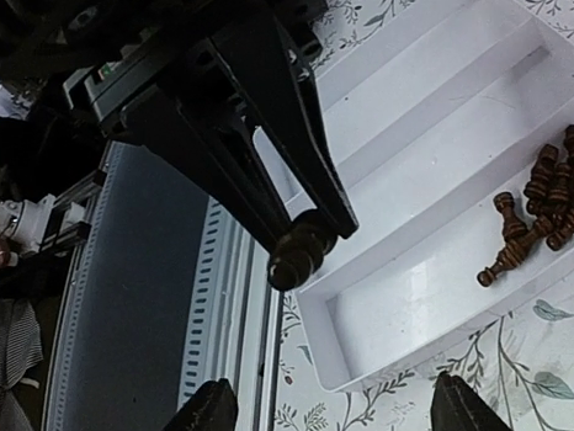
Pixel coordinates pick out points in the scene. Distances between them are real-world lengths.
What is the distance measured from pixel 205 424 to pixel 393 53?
1.213ft

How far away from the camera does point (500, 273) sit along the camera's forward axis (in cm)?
23.9

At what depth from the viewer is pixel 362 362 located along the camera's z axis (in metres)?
0.28

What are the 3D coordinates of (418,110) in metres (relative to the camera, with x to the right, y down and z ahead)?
(0.100, -0.080, 0.303)

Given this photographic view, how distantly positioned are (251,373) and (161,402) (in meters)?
0.14

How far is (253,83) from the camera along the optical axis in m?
0.12

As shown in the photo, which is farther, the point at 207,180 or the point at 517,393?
the point at 517,393

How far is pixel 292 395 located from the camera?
0.31 metres

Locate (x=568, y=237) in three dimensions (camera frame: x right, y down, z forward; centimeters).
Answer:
(16.7, 1.6, 21.1)

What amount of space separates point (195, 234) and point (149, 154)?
0.25 metres

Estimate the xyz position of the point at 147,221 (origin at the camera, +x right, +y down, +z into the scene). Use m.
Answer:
(-0.200, 0.010, 0.581)

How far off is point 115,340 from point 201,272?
0.646ft

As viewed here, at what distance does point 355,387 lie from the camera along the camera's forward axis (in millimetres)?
258

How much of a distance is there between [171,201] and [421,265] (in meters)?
0.37

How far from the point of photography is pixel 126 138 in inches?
5.66

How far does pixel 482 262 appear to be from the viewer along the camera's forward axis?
0.25 m

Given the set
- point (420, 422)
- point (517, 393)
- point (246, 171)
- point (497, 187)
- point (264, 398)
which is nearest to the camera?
point (246, 171)

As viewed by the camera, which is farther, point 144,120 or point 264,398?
point 264,398

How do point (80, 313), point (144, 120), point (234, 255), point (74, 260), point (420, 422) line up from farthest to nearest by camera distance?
1. point (74, 260)
2. point (80, 313)
3. point (234, 255)
4. point (420, 422)
5. point (144, 120)

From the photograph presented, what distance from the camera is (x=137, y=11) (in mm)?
84

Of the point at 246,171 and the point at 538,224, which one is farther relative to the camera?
the point at 538,224

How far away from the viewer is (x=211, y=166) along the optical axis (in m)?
0.13

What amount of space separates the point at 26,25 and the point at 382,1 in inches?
17.69
